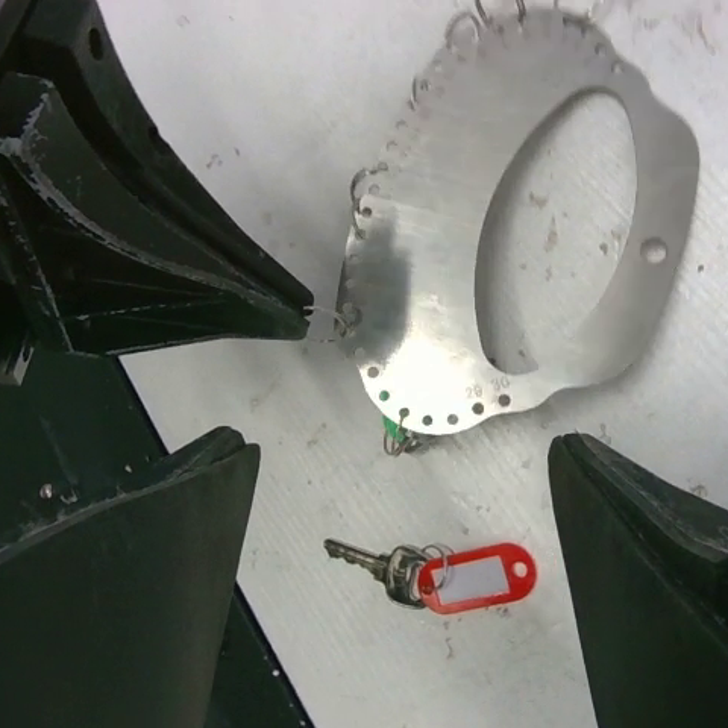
Q: Not the length, the width: how wide is the red-tagged key at column 490, row 580? In cm, please. A rough figure will do. Digits only.
A: 2
Q: Depth of the silver key at column 392, row 567 from the viewer? In cm, please. A rough figure will do. Digits only.
A: 27
Q: Depth to the red-tagged key at column 490, row 580, please. In cm, please. A rough figure will do. Digits only.
A: 26
Q: How long is the red-tagged key at column 490, row 580, measured along its longest visible side? In cm, please. A rough figure will do. Digits only.
A: 5
